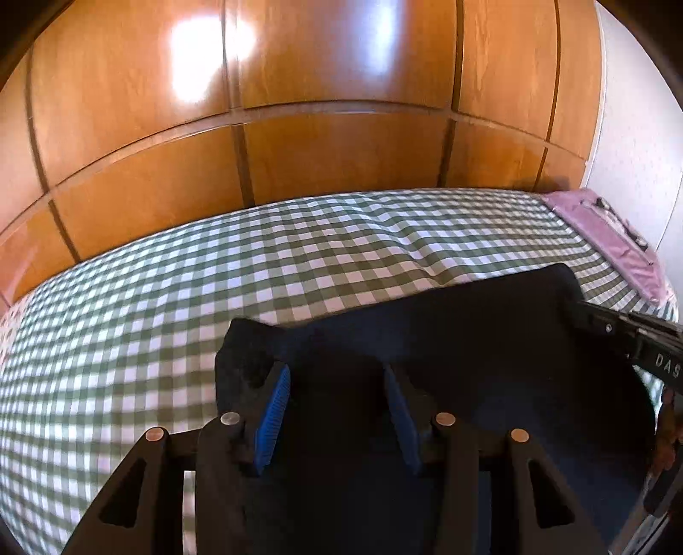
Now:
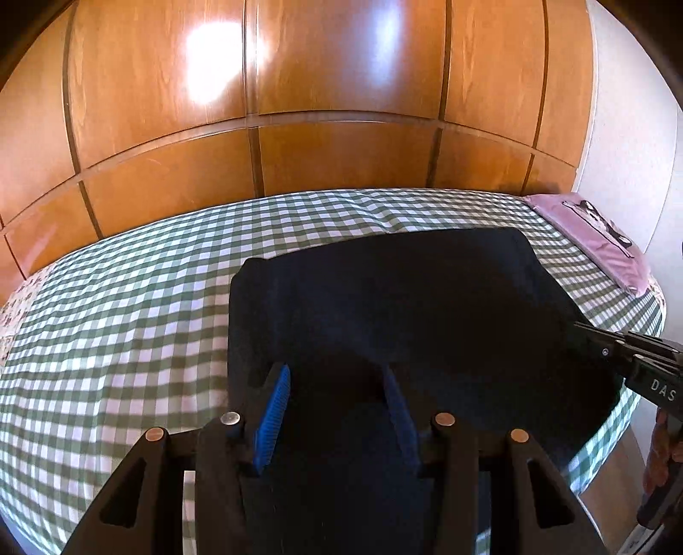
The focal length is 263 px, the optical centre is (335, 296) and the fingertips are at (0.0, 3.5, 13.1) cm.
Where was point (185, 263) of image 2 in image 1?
[166, 287]
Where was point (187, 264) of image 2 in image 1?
[168, 289]
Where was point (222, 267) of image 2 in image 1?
[206, 292]
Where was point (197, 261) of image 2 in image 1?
[179, 285]
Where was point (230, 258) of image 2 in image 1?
[215, 281]
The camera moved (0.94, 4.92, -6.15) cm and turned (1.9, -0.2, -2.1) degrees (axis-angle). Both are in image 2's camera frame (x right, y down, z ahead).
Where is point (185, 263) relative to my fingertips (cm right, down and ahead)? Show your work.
In image 1: (166, 287)
Lens distortion: too large to triangulate
Estimated depth ≈ 30.0 cm
Right of the camera ≈ -19.5 cm
Down from the camera ≈ -4.3 cm
From the fingertips = (right, down, depth) - fingertips = (-19.5, -4.3, 30.0) - (0.0, 3.5, 13.1) = (-19.5, -7.8, 16.9) cm
Between the fingers? no
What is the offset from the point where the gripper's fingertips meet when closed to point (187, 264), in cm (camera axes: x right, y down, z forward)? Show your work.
In image 1: (168, 289)
Lens distortion: too large to triangulate
Estimated depth ≈ 29.7 cm
Right of the camera ≈ -19.0 cm
Down from the camera ≈ -4.0 cm
From the fingertips = (right, down, depth) - fingertips = (-19.0, -4.0, 29.7) - (0.0, 3.5, 13.1) = (-19.0, -7.5, 16.6) cm
Between the fingers? no
